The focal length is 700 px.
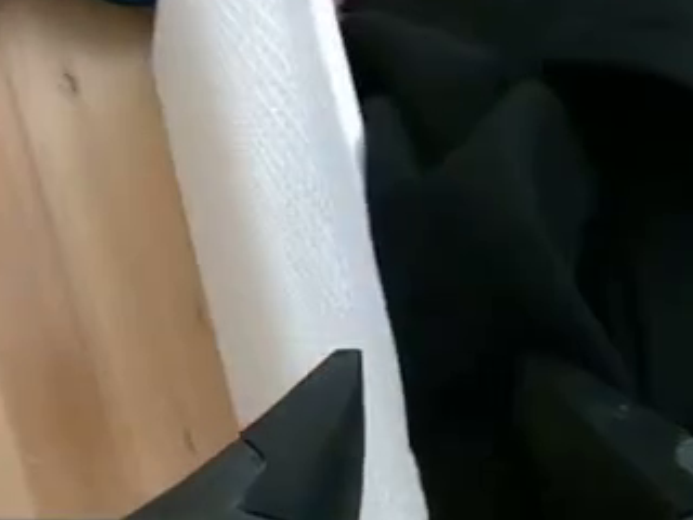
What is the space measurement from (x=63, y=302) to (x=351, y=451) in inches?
9.62

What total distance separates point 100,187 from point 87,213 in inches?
0.52

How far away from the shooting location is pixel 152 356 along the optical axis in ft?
1.039

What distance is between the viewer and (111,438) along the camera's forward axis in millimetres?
304

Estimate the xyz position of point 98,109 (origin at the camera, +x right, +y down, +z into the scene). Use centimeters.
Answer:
(-11.3, -6.9, 32.3)

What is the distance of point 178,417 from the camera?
0.318 m

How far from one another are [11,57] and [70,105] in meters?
0.031

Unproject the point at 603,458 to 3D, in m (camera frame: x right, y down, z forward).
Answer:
(0.027, 0.021, 0.073)

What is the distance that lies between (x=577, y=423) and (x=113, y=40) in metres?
0.310

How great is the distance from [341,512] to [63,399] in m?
0.244

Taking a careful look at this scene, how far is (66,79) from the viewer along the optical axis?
319 mm

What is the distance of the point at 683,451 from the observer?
0.069 meters

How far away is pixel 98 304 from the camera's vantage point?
310 mm

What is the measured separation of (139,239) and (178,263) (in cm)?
2.0

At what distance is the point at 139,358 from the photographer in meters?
0.314

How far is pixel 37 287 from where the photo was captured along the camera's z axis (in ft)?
0.989

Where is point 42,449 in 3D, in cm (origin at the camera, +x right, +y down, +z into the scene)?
(-12.6, 7.9, 29.3)

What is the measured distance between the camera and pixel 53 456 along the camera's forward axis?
29.4cm
